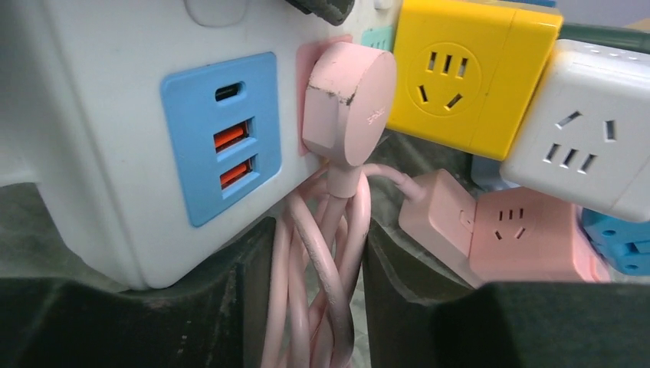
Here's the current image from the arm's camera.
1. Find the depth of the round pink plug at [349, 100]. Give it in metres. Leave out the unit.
0.086
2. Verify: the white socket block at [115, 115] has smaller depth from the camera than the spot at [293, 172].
Yes
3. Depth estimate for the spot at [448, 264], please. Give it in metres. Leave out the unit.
0.242
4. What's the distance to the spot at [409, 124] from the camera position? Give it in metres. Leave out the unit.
0.136
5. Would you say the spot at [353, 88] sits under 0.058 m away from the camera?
No
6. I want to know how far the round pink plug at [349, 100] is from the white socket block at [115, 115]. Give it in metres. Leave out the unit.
0.053
